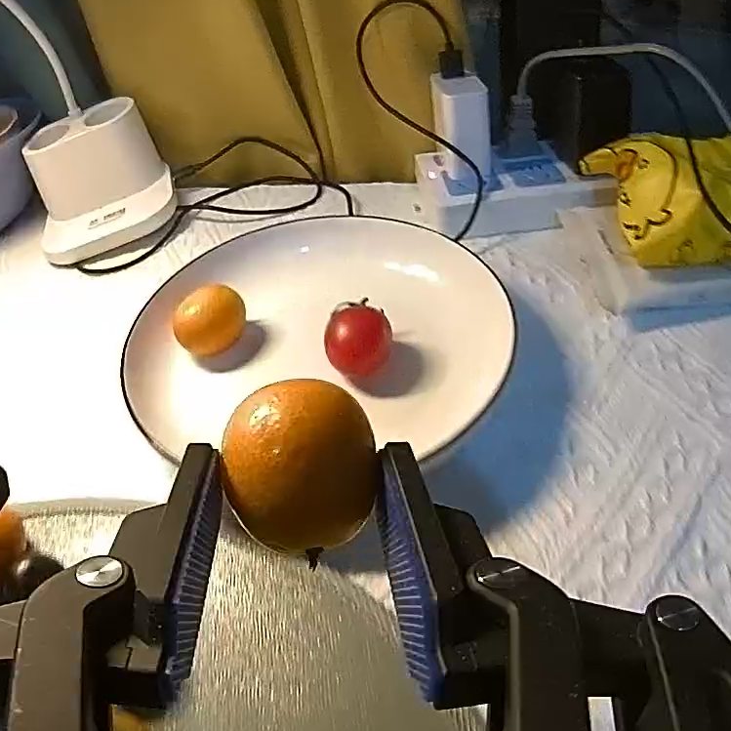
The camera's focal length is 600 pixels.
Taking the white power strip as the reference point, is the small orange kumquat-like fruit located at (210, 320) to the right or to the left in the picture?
Left

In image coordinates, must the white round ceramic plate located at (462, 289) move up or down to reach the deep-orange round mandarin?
Down

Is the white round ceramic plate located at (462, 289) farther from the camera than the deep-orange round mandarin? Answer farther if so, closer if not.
Farther

